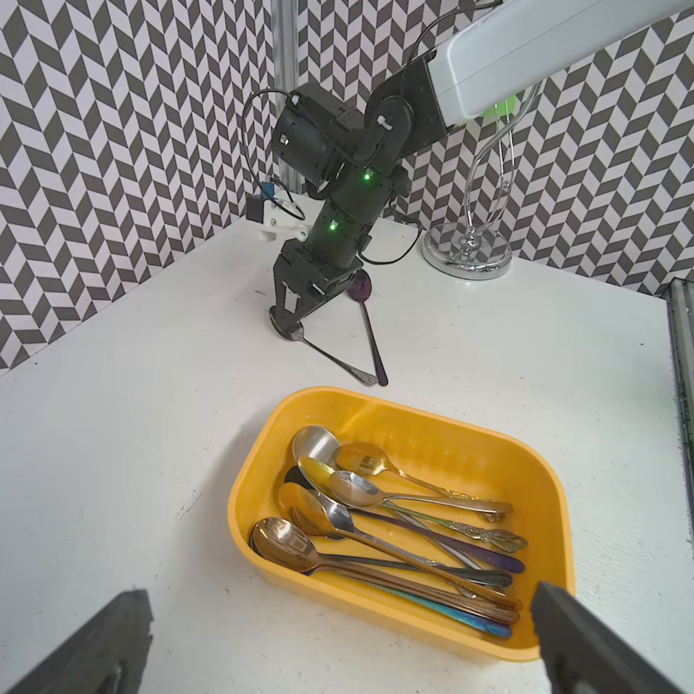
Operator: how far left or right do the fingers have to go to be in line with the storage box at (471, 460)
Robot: right: 0.141 metres
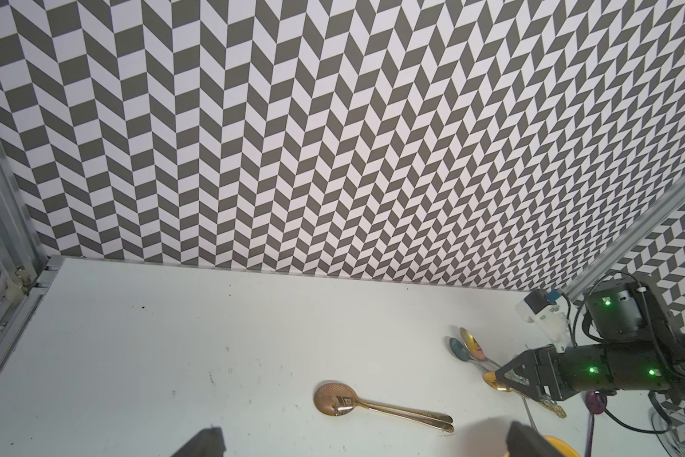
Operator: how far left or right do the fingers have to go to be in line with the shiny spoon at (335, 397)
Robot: left: 0.012 metres
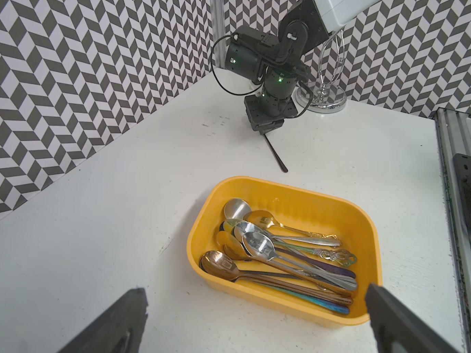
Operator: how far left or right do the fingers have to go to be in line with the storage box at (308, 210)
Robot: right: 0.111 metres
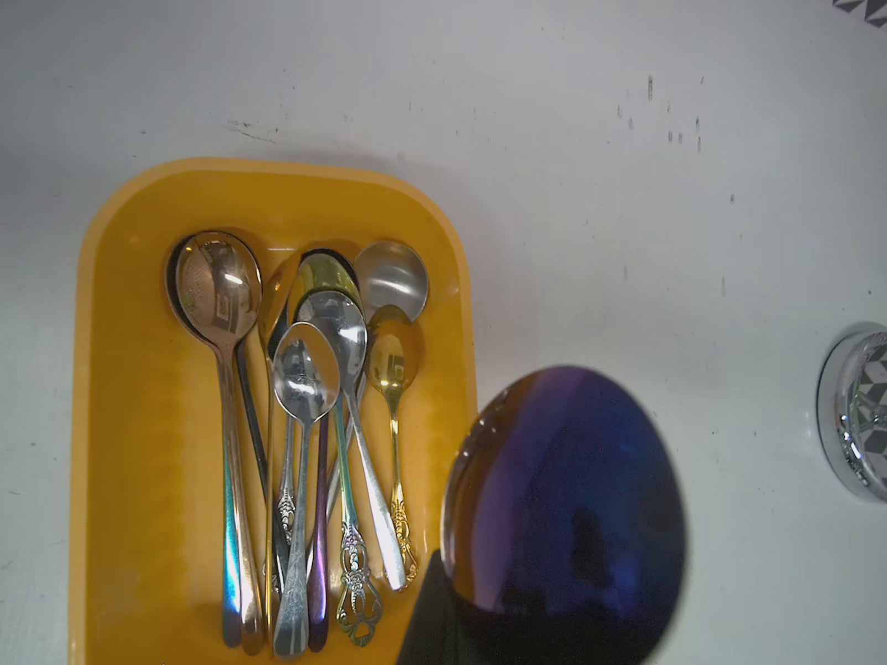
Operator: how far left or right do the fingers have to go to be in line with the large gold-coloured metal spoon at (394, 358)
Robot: left: 0.025 metres
